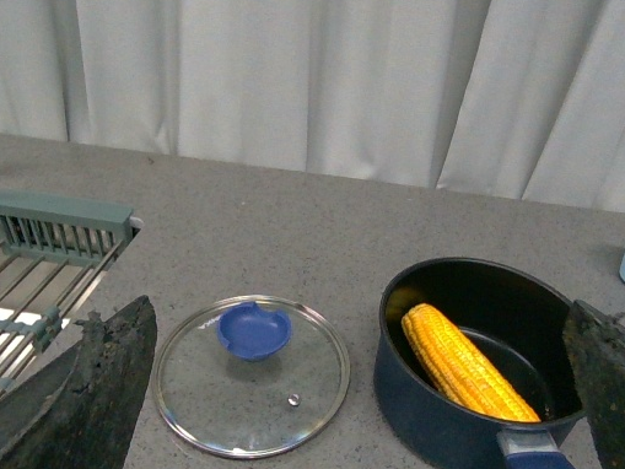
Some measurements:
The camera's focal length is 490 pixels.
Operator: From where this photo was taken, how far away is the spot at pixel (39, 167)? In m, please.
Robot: 0.71 m
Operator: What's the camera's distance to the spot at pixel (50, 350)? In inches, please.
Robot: 17 in
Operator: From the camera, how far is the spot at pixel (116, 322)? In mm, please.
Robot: 86 mm
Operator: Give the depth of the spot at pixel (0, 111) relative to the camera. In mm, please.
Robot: 770 mm
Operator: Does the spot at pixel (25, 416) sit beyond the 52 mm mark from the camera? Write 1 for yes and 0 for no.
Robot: 1
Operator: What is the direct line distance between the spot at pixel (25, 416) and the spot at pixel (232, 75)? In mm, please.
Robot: 655 mm
